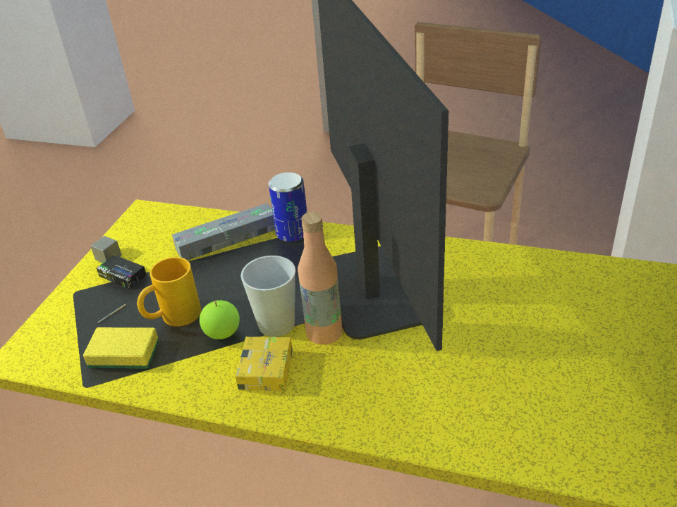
<question>Let me know the depth of the box at pixel [264, 363].</question>
<answer>1108 mm.</answer>
<question>Checking: how far is the monitor at pixel [386, 178] from my camera right now?</question>
<answer>1038 mm.</answer>
<question>How far is pixel [457, 51] beyond pixel [238, 500] as seen from the camera?</question>
<answer>419 mm.</answer>
<question>What's the length of the vector from the sponge at pixel [121, 348] to the monitor at pixel [386, 178]?</question>
<answer>504 mm.</answer>
